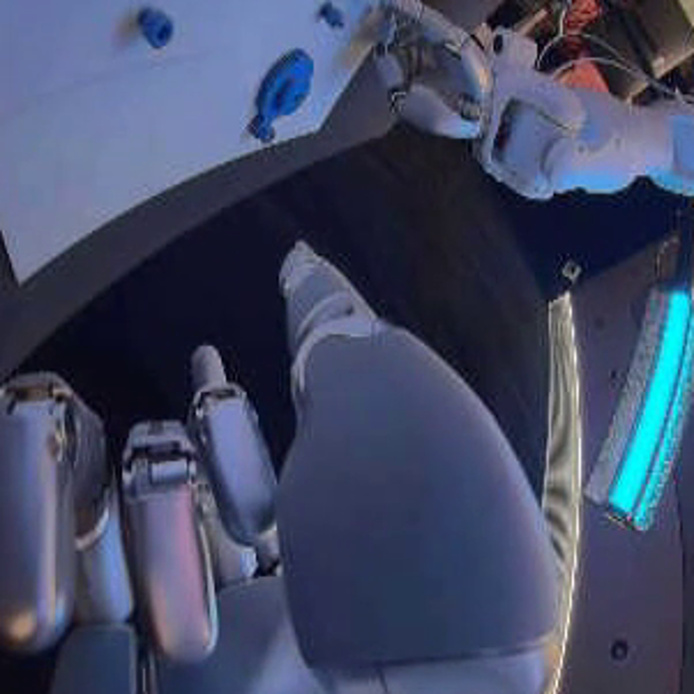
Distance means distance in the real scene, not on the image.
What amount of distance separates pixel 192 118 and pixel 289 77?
0.09 metres

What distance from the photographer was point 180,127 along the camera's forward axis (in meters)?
0.19

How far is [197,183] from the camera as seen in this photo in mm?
284

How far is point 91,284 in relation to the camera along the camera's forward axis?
0.23 meters

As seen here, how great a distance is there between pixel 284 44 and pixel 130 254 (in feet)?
0.71

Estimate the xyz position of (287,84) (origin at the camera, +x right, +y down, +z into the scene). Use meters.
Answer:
(-0.047, -0.189, 0.241)

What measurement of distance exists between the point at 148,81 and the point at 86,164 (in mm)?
55

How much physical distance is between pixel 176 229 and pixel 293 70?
193 millimetres

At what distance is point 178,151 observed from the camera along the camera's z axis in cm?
20.9

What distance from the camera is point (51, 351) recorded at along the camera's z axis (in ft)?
0.72

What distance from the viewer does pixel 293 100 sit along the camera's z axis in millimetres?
261

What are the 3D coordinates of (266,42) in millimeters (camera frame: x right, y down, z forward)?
(-53, -186, 191)

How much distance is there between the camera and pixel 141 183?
7.73 inches

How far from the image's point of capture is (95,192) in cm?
15.8

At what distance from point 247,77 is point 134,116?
10.1 centimetres

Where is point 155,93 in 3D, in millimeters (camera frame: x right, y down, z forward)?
(-110, -128, 145)

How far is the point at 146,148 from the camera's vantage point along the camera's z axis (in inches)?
6.89
